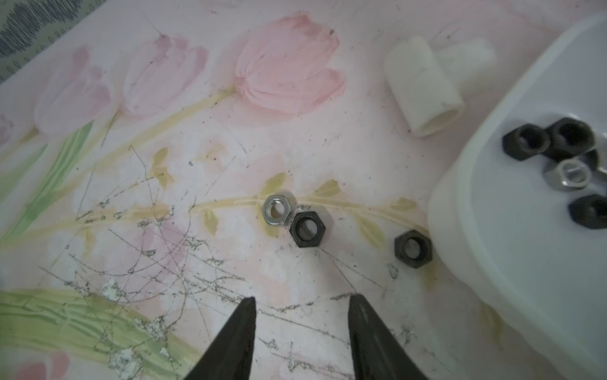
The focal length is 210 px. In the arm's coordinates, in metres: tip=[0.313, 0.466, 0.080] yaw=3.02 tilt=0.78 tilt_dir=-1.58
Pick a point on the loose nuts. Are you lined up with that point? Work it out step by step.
Loose nuts: pixel (308, 229)
Where the gripper would land if it went straight down: (310, 291)
Gap right in the picture ≈ -0.001 m
Gap up in the picture ≈ 0.041 m
Picture right, in the arm's axes = (cos(yaw), sin(yaw)) = (cos(3.02), sin(3.02)) = (-0.993, 0.121)
Picture up, in the arm's axes = (-sin(yaw), cos(yaw)) = (-0.121, -0.993)
Move = gap right × picture right + gap up × picture up = -0.001 × (-0.993, 0.121) + 0.041 × (-0.121, -0.993) = (-0.004, -0.041) m
Goal = tip + move = (0.313, 0.466) + (-0.004, -0.041) = (0.309, 0.425) m
Length of the move = √((-0.004)² + (-0.041)²) = 0.041 m
Lined up (within 0.02 m)? 0.041 ≥ 0.02, so no
